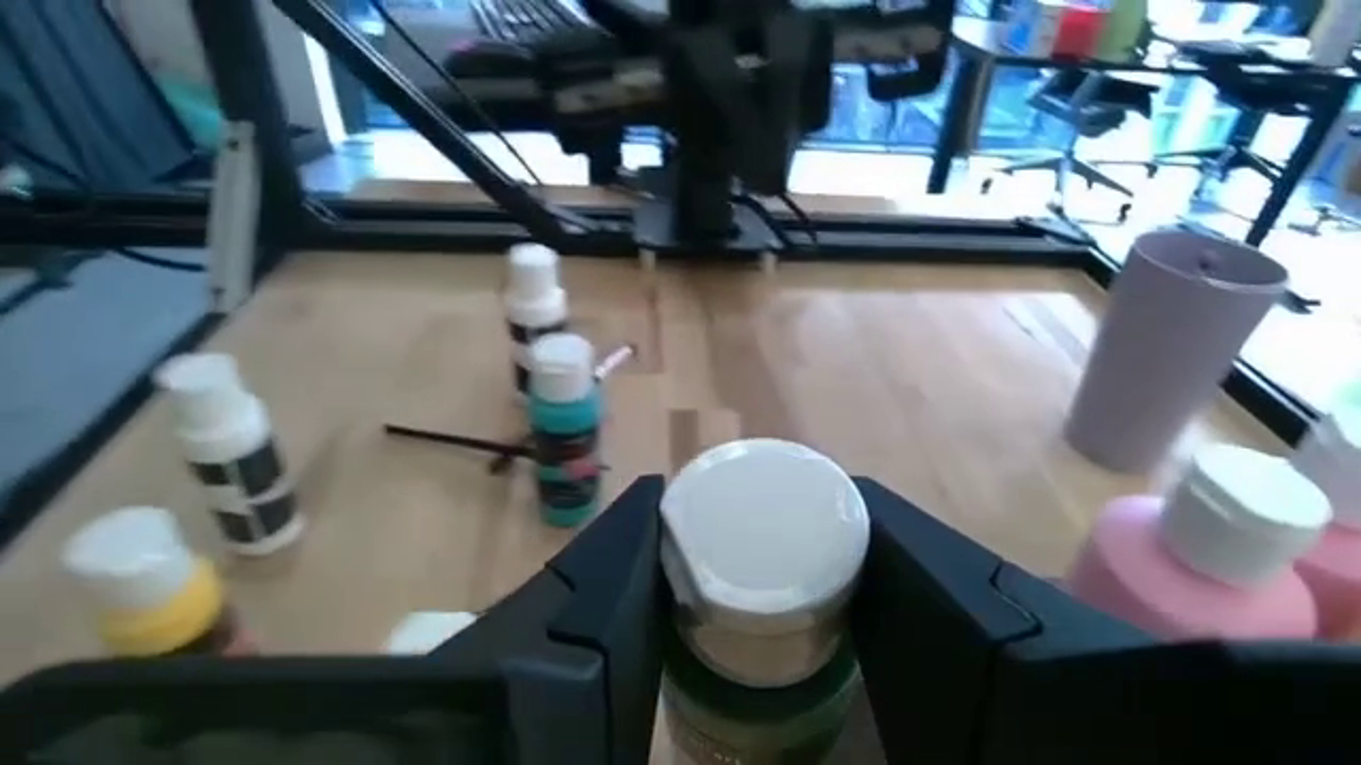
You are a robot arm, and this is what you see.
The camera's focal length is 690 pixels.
(1) To make the teal bottle at (x=564, y=389)'s bounding box enclose the white cap at (x=1245, y=513) as well, do you extend it on the left or right side?
Solution: Right
(2) If the image were flipped horizontally, which would be further left, the white cap at (x=1245, y=513) or the teal bottle at (x=564, y=389)?
Solution: The white cap
(3) Pulled directly away from the camera, would the white cap at (x=1245, y=513) lead the way ahead of the teal bottle at (x=564, y=389)?
Solution: No
(4) If both were the same real size, which would look bigger in the photo: the white cap at (x=1245, y=513) or the teal bottle at (x=564, y=389)?
Solution: The white cap
